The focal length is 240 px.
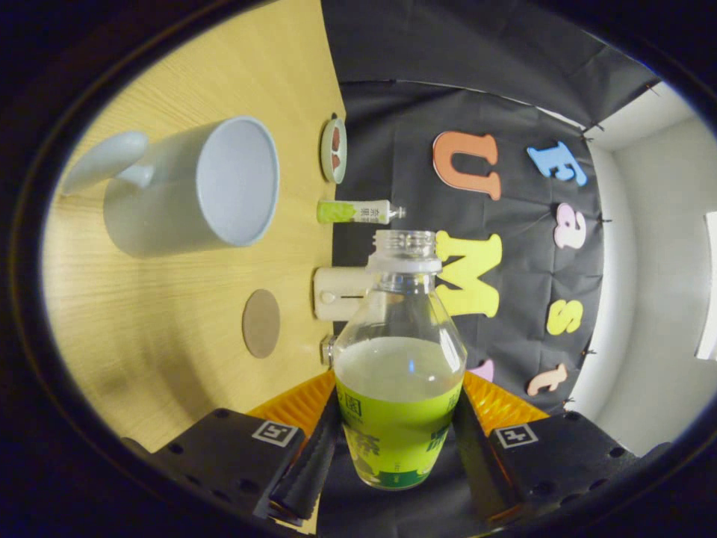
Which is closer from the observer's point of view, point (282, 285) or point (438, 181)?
point (282, 285)

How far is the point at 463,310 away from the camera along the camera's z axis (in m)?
0.830

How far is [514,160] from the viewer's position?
0.744 metres

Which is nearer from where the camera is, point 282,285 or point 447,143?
point 282,285

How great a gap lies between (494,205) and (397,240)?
0.880 meters

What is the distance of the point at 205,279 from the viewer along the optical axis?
219 millimetres

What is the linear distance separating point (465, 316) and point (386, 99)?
1.031 meters

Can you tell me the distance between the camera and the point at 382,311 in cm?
9.8

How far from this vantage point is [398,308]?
0.096 metres

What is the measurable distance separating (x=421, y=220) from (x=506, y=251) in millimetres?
374

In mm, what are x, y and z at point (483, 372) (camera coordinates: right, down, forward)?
(517, 517, 840)

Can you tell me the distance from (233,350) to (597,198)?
1555 mm

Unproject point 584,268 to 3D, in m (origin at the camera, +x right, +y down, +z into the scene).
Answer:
(1.070, -0.010, 0.770)

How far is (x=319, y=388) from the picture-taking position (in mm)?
109

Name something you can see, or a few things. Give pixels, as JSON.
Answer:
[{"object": "pale blue mug", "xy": [193, 187]}, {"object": "clear uncapped juice bottle", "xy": [399, 359]}, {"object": "wooden table", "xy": [163, 351]}]

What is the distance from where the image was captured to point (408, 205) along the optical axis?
0.773 m

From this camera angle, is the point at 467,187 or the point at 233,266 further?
the point at 467,187

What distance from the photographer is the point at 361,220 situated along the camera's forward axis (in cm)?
55.4
